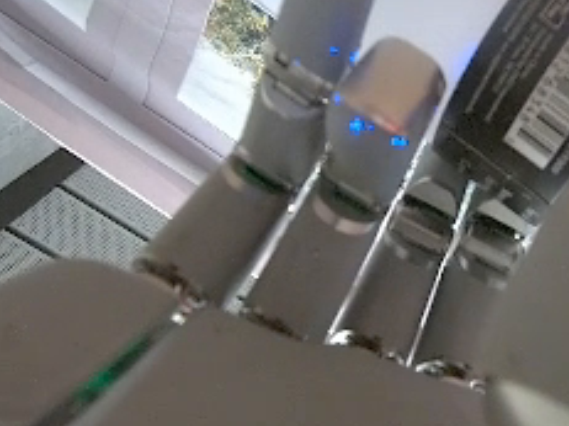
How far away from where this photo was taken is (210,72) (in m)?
0.844

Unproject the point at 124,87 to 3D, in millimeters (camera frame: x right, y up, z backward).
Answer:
(-222, 174, -920)

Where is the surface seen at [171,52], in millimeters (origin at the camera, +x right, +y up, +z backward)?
(-147, 210, -855)

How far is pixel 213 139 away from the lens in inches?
35.29

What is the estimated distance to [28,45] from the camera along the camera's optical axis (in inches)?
37.09

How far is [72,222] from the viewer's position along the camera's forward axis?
67.99 inches

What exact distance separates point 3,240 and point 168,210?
2.674 feet

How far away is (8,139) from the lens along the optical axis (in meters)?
1.558

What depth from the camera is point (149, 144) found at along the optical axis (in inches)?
36.75

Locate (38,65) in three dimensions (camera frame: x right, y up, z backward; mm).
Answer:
(-343, 203, -946)

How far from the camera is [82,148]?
3.260 feet

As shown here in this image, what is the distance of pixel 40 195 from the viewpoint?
173.4 centimetres

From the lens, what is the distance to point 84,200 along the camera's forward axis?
1780mm
